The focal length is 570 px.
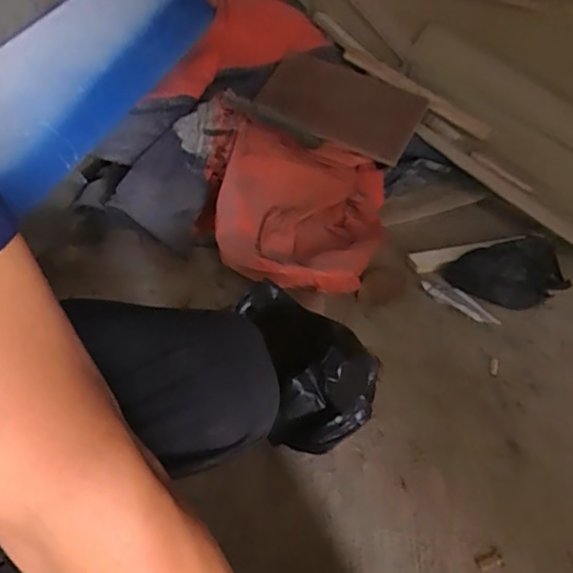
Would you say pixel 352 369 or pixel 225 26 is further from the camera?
pixel 225 26

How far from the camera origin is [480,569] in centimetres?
61.0

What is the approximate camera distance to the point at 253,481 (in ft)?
2.169

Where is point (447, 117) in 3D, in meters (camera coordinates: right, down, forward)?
(0.343, -0.362, 1.208)

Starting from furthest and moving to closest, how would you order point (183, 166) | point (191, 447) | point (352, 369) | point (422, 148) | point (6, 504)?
point (422, 148), point (183, 166), point (352, 369), point (191, 447), point (6, 504)

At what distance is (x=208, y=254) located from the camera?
3.290 feet

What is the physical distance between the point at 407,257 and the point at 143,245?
1.579 feet

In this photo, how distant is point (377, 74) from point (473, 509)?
931 millimetres

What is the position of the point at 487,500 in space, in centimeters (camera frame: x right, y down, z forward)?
(23.8, 25.4, 67.0)

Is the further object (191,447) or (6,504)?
(191,447)

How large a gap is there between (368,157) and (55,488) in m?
1.022

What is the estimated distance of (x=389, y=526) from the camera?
0.634 metres

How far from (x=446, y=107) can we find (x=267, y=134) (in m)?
0.411

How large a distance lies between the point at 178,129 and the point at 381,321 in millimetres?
538

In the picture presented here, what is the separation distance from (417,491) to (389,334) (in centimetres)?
28.1

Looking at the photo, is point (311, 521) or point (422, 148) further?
point (422, 148)

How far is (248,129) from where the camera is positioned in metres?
1.094

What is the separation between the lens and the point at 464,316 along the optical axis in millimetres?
937

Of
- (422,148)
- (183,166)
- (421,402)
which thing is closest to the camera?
(421,402)

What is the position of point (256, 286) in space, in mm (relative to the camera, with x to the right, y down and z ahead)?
(-34, 0, 640)

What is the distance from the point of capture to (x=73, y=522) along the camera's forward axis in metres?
0.214

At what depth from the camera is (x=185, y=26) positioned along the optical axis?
3.699ft

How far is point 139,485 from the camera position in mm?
227
